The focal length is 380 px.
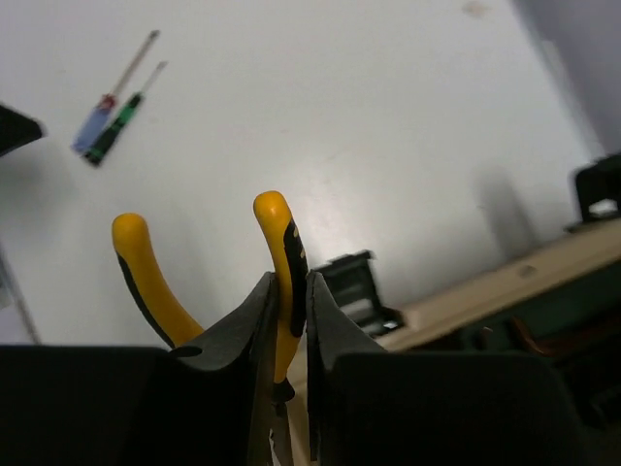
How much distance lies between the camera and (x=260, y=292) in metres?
0.118

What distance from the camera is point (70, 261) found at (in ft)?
1.377

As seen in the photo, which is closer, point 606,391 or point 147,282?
point 147,282

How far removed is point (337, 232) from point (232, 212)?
0.125 metres

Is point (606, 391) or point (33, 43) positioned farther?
point (33, 43)

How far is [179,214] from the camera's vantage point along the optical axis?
436mm

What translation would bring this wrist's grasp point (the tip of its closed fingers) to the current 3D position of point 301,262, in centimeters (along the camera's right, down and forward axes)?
(0.3, -0.8, -1.8)

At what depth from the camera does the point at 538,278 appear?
11.41 inches

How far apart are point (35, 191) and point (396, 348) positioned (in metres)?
0.421

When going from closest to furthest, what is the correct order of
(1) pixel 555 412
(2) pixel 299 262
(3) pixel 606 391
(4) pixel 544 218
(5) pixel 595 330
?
(1) pixel 555 412 < (2) pixel 299 262 < (3) pixel 606 391 < (5) pixel 595 330 < (4) pixel 544 218

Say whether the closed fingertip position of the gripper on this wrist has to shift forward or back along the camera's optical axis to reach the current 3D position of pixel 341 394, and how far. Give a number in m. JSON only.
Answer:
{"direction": "back", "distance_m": 0.117}

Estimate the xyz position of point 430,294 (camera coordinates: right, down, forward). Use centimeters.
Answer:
(14.4, 6.8, 45.9)

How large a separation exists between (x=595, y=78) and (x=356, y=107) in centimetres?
31.3

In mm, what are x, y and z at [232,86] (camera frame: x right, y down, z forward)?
(-94, -183, 455)

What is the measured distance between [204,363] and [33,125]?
1.154ft

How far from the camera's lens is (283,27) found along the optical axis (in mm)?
469

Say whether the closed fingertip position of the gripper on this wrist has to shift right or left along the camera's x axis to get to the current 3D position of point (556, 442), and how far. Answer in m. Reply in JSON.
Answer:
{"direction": "right", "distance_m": 0.025}

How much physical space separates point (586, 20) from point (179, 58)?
501mm

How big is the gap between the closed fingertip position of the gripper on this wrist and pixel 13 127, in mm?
281

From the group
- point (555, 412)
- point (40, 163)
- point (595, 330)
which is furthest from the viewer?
point (40, 163)

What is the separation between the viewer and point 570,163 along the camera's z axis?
0.492 m

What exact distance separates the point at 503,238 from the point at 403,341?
0.898 ft

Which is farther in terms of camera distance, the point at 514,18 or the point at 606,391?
the point at 514,18

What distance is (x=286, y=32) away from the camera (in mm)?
469

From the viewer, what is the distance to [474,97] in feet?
1.598

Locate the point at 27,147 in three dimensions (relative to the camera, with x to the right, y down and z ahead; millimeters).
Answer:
(-321, -104, 426)

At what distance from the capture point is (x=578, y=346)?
1.085 feet
